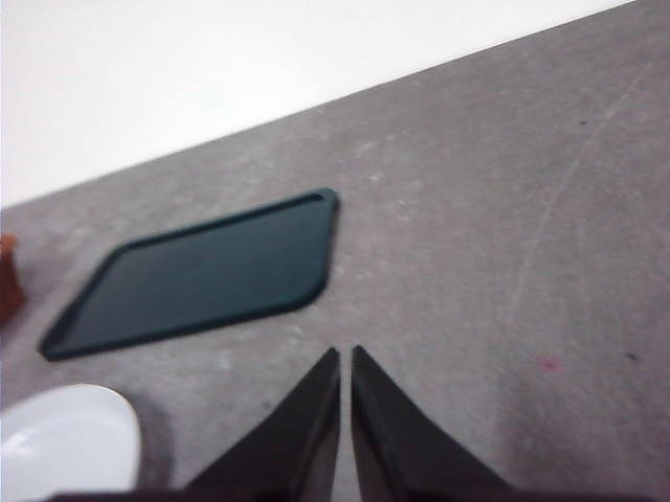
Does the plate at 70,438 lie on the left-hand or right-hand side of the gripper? left
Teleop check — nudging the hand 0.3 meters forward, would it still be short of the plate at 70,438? Nope.
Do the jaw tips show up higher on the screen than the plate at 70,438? Yep.
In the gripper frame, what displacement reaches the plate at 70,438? 0.180 meters to the left, 0.157 meters down, 0.142 meters forward.
